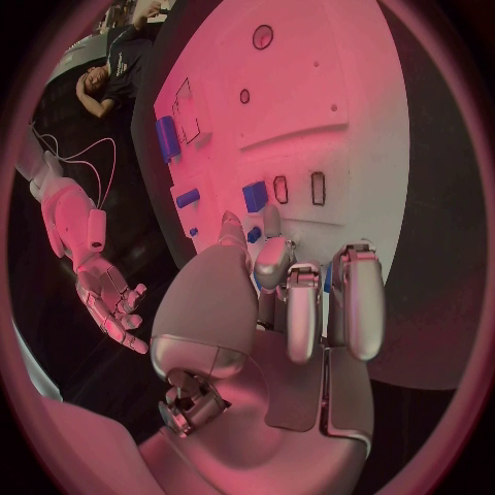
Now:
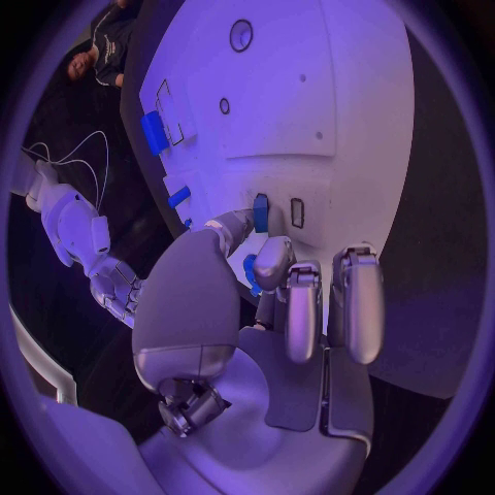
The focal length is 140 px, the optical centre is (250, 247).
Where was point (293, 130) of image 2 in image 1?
[310, 106]
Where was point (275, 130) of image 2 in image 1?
[294, 109]
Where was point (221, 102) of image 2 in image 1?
[241, 93]
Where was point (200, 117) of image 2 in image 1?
[217, 114]
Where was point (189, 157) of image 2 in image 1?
[201, 159]
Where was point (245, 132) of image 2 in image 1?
[264, 117]
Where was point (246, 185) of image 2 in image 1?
[263, 171]
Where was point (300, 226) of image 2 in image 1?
[322, 203]
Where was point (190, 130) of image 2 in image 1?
[206, 127]
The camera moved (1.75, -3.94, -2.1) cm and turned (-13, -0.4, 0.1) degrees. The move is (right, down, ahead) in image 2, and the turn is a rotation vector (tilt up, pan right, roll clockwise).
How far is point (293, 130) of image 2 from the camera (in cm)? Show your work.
Same point in image 1: (310, 106)
Lens distortion: too large to triangulate
Depth by eye ≈ 8.1 cm
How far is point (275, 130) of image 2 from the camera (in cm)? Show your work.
Same point in image 1: (294, 109)
Lens distortion: too large to triangulate
Depth by eye ≈ 8.8 cm
